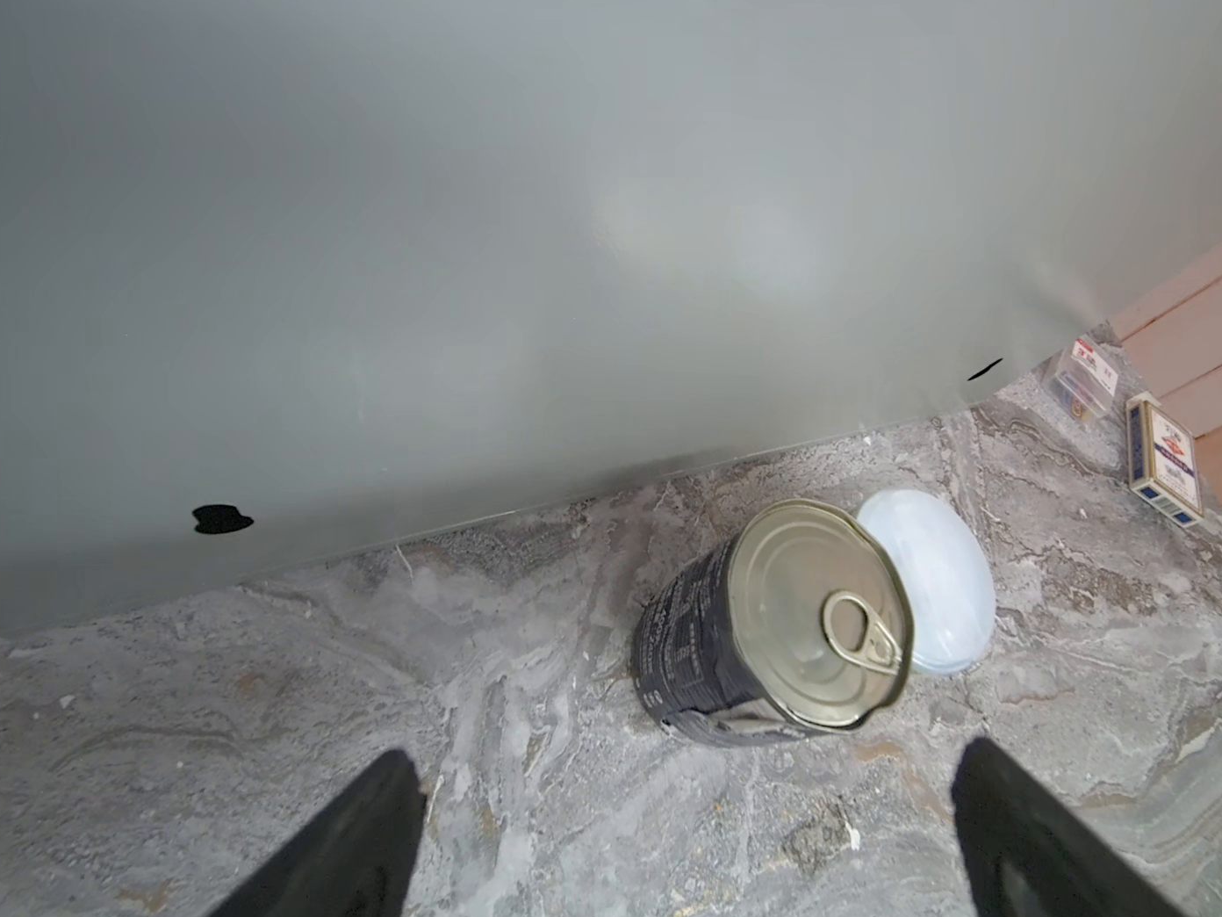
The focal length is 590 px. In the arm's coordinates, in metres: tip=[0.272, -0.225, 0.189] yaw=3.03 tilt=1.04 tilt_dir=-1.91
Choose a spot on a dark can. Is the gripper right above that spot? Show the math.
Dark can: pixel (776, 637)
Going straight down, the gripper lands at: (519, 800)
Error right in the image ≈ 0.061 m
Error up in the image ≈ 0.041 m
Image right, in the arm's axes = (cos(yaw), sin(yaw)) = (cos(3.03), sin(3.03)) = (-0.994, 0.111)
Image up, in the arm's axes = (-sin(yaw), cos(yaw)) = (-0.111, -0.994)
Move = error right × image right + error up × image up = 0.061 × (-0.994, 0.111) + 0.041 × (-0.111, -0.994) = (-0.065, -0.034) m
Goal = tip + move = (0.272, -0.225) + (-0.065, -0.034) = (0.207, -0.259) m
Distance to move = √((-0.065)² + (-0.034)²) = 0.073 m
Lined up (within 0.02 m)? 0.073 ≥ 0.02, so no
